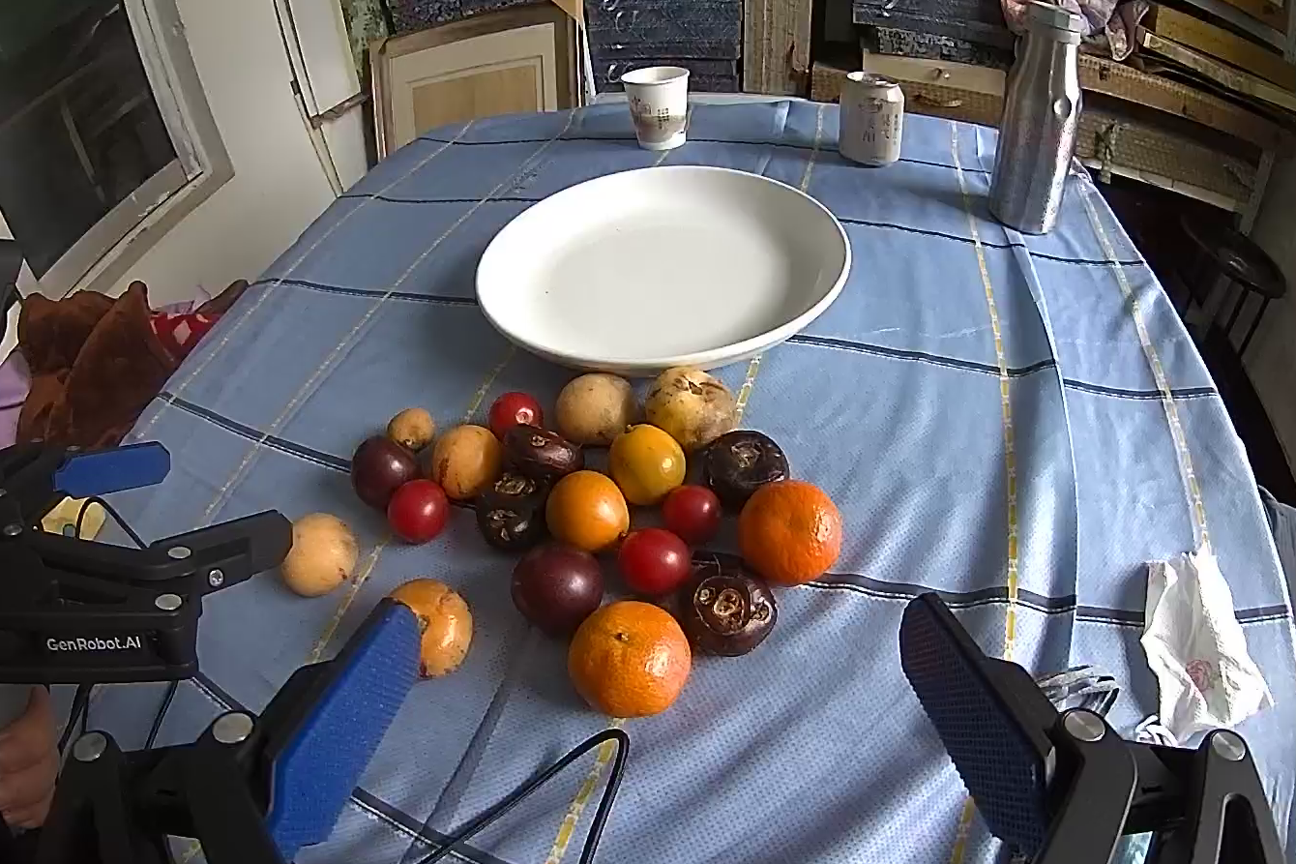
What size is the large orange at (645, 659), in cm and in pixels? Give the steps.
Physical size ~ 4.6 cm
Endpoints: (568, 659), (691, 659)
Apparent size = 691 - 568 = 123 px
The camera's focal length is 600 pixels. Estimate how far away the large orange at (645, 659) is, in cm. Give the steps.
Depth = focal length * physical size / apparent size = 600 * 4.6 / 123 = 22.4 cm
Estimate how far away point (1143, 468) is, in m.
0.27
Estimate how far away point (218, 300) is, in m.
0.70
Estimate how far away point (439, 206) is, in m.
0.56
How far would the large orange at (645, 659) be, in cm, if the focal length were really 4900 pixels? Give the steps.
Depth = focal length * physical size / apparent size = 4900 * 4.6 / 123 = 183.3 cm
